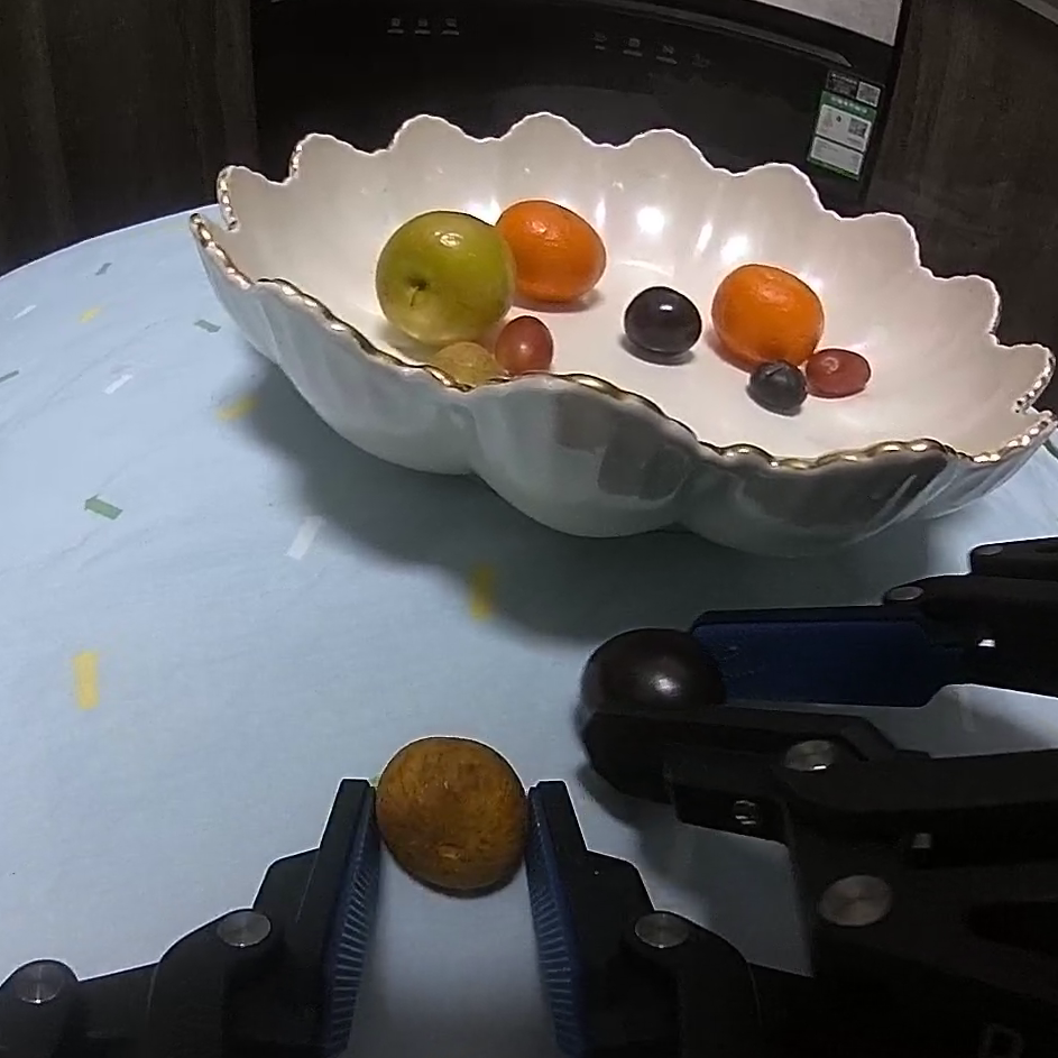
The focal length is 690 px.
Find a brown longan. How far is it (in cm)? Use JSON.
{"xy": [450, 815], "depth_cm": 10.7}
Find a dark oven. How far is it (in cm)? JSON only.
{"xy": [571, 44], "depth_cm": 40.3}
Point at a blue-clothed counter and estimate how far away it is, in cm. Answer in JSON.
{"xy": [31, 582], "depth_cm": 15.9}
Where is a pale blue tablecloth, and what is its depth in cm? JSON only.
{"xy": [31, 650], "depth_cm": 14.6}
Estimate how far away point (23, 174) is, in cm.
40.8
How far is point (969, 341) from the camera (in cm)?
18.1
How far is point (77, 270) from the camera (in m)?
0.299
